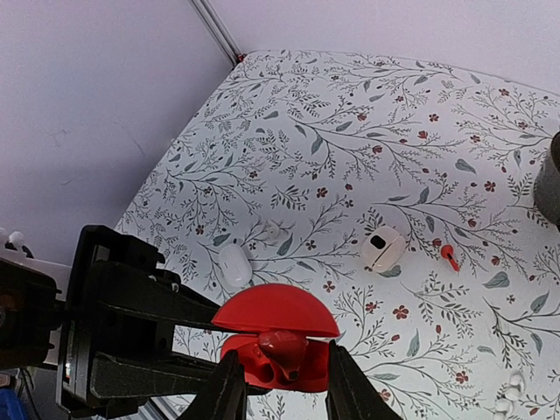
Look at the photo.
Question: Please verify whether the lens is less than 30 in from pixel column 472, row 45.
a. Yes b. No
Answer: a

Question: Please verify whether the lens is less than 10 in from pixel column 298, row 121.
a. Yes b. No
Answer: b

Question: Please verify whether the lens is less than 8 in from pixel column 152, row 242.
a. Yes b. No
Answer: b

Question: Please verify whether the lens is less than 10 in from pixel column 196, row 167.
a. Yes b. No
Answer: b

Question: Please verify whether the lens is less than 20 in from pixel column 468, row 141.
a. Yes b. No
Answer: a

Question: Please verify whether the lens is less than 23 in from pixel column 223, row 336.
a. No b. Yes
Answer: b

